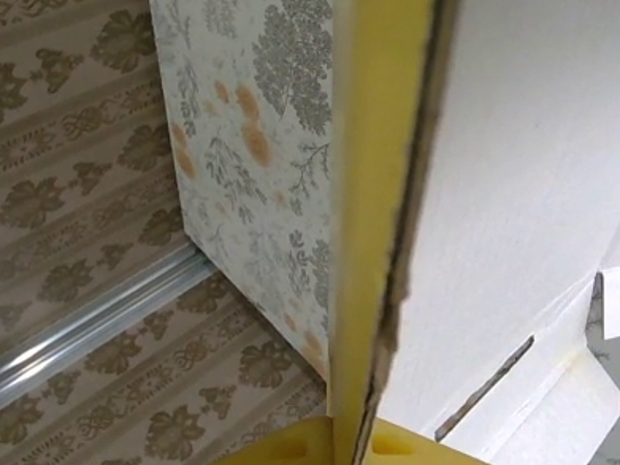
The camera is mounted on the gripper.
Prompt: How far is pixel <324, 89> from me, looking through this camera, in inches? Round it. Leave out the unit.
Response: 17

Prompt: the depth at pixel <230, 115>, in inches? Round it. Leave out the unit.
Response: 22

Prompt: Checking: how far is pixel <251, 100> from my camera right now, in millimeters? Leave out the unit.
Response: 510

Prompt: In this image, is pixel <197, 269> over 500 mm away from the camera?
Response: yes

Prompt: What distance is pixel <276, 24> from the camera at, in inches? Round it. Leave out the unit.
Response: 17

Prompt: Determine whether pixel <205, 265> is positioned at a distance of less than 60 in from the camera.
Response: yes

